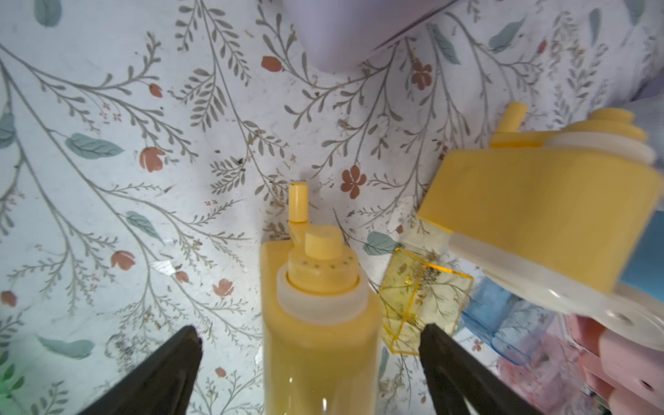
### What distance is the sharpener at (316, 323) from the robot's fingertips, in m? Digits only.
0.025

